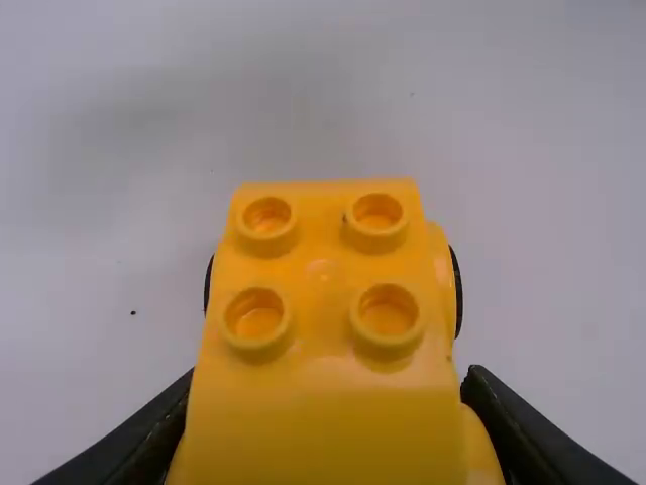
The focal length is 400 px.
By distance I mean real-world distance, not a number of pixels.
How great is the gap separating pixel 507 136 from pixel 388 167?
54 millimetres

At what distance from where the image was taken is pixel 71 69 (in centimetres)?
20.5

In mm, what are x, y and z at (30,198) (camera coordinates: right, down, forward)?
(-114, -18, 148)

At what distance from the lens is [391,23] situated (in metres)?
0.226

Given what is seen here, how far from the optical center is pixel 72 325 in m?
0.116

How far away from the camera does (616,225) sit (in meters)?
0.134

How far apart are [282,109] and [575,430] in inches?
6.23

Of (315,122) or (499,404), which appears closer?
(499,404)

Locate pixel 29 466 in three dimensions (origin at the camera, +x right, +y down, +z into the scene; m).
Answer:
(-0.072, 0.053, 0.094)

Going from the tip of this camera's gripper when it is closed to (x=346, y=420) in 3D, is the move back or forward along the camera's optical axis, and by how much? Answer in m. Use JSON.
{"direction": "back", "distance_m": 0.041}

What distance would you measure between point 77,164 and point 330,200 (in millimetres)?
138

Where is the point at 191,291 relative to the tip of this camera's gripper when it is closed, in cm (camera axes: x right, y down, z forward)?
(-4.4, -2.0, 2.7)

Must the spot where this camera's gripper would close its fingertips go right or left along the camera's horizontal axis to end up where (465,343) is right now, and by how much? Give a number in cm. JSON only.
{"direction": "right", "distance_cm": 3.7}

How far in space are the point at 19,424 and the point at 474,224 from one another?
0.144 m

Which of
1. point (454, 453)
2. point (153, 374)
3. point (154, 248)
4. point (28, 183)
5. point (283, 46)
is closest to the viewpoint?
point (454, 453)

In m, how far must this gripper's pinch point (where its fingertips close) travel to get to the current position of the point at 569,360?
0.065

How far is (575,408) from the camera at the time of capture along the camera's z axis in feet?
0.324

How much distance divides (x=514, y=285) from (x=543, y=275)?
1.1 centimetres

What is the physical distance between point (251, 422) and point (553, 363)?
0.290 ft

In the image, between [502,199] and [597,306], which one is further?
[502,199]

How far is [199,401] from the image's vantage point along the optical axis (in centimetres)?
5.5

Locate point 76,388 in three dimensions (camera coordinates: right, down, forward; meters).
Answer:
(-0.069, 0.038, 0.105)

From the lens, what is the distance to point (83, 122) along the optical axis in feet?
0.578

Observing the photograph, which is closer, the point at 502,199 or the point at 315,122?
the point at 502,199

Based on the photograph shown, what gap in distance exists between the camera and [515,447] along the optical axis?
0.207 ft

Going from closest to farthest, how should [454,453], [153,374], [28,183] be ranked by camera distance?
[454,453], [153,374], [28,183]

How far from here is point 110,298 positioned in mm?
121
